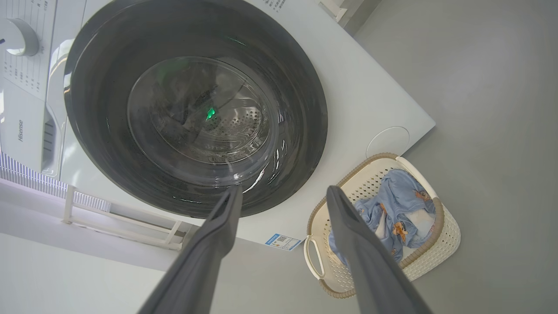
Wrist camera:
the spot at pixel (125, 278) vs the spot at pixel (254, 285) closest: The spot at pixel (254, 285).
viewer distance to the spot at pixel (305, 113): 0.400 metres.
depth reading for the spot at pixel (464, 36): 0.537 metres.
extra depth of the spot at pixel (271, 270) over the spot at pixel (264, 66): 0.502 metres.
the spot at pixel (180, 228) depth (from camera): 1.960 metres.
